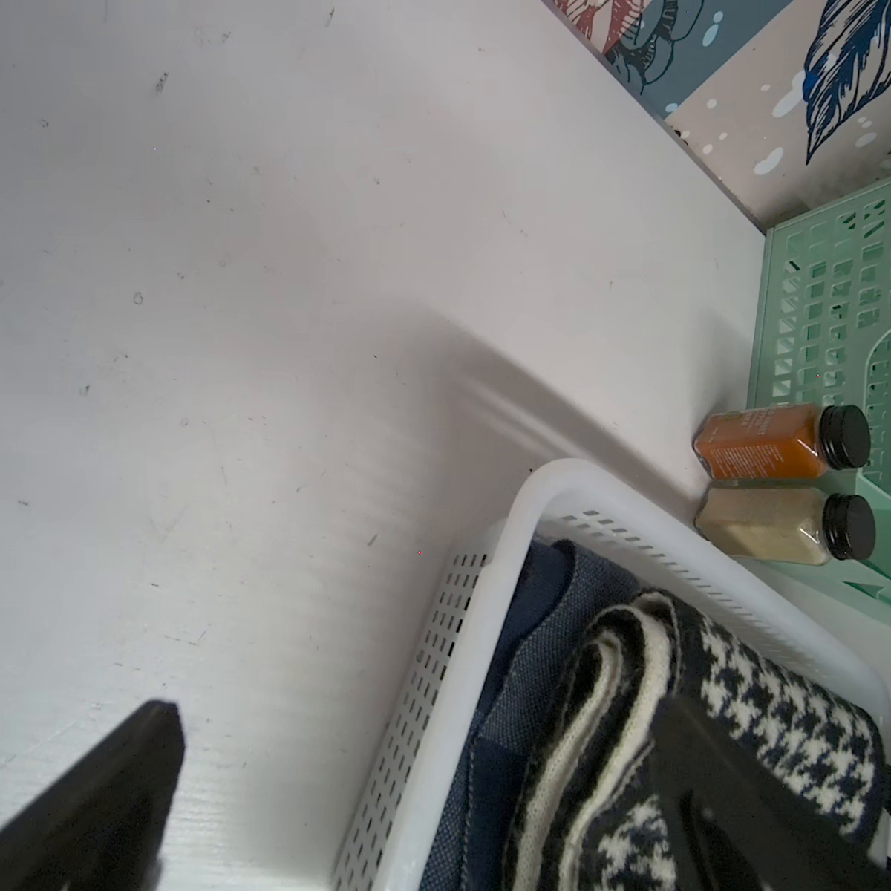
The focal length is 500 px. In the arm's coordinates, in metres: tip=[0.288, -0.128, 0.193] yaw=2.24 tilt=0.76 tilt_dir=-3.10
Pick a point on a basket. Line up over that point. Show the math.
Basket: pixel (573, 503)
Where the gripper would land: (244, 583)
Error right in the picture ≈ 0.143 m
Error up in the picture ≈ 0.037 m
Picture right, in the arm's axes = (cos(yaw), sin(yaw)) = (cos(2.24), sin(2.24)) = (-0.620, 0.784)
Picture up, in the arm's axes = (-sin(yaw), cos(yaw)) = (-0.784, -0.620)
Move = error right · picture right + error up · picture up = 0.143 · (-0.620, 0.784) + 0.037 · (-0.784, -0.620) = (-0.118, 0.089) m
New position = tip + move = (0.288, -0.128) + (-0.118, 0.089) = (0.170, -0.039) m
Distance to move = √((-0.118)² + 0.089²) = 0.148 m
Already lined up (within 0.02 m)? 0.148 ≥ 0.02, so no
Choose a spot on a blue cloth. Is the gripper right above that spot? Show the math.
Blue cloth: pixel (569, 586)
Where the gripper would land: (244, 583)
Error right in the picture ≈ 0.158 m
Error up in the picture ≈ -0.005 m
Picture right, in the arm's axes = (cos(yaw), sin(yaw)) = (cos(2.24), sin(2.24)) = (-0.620, 0.784)
Picture up, in the arm's axes = (-sin(yaw), cos(yaw)) = (-0.784, -0.620)
Move = error right · picture right + error up · picture up = 0.158 · (-0.620, 0.784) + (-0.005) · (-0.784, -0.620) = (-0.094, 0.127) m
New position = tip + move = (0.288, -0.128) + (-0.094, 0.127) = (0.194, -0.001) m
Distance to move = √((-0.094)² + 0.127²) = 0.158 m
Lined up (within 0.02 m)? 0.158 ≥ 0.02, so no
